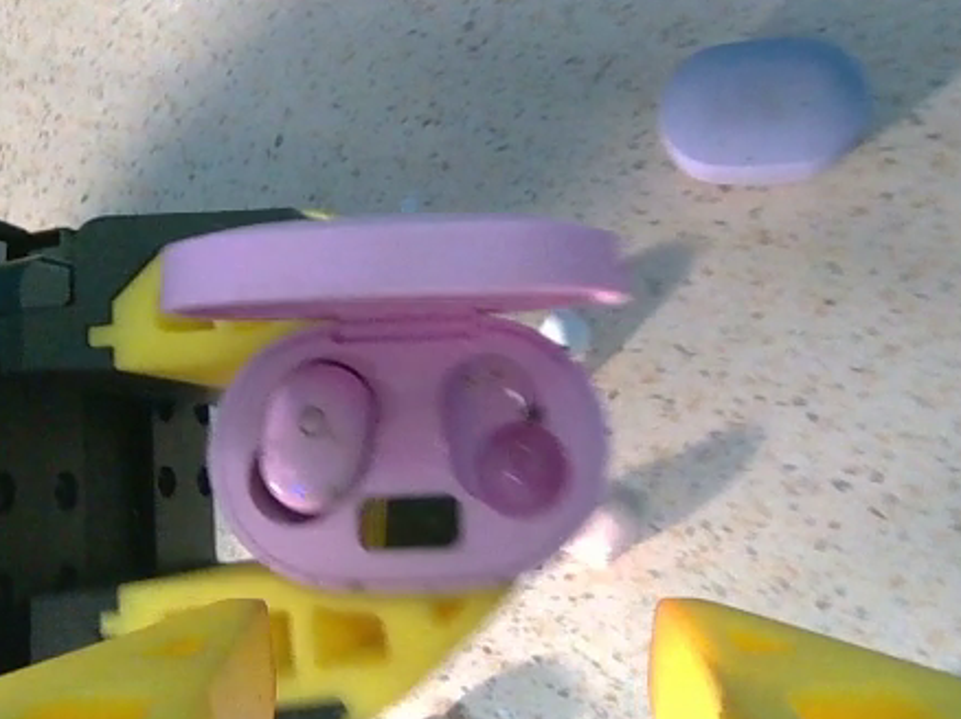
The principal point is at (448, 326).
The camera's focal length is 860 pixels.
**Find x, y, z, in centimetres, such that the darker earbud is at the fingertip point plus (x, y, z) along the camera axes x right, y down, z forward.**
-2.0, -2.0, 2.9

